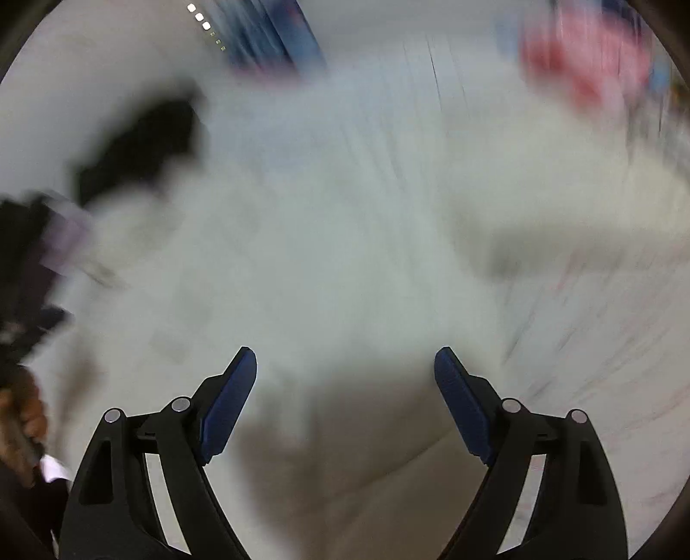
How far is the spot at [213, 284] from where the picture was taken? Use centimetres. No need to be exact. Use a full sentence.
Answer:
The spot at [213, 284] has a depth from the camera of 20 centimetres.
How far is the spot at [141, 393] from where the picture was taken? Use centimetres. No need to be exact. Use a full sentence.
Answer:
The spot at [141, 393] has a depth from the camera of 17 centimetres.
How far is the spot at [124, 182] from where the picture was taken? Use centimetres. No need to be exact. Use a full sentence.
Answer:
The spot at [124, 182] has a depth from the camera of 51 centimetres.
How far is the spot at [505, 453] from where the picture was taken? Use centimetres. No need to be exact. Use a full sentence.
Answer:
The spot at [505, 453] has a depth from the camera of 5 centimetres.
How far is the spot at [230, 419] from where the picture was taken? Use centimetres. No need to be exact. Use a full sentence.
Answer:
The spot at [230, 419] has a depth from the camera of 8 centimetres.
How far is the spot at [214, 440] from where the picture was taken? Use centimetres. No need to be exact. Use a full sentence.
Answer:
The spot at [214, 440] has a depth from the camera of 7 centimetres.
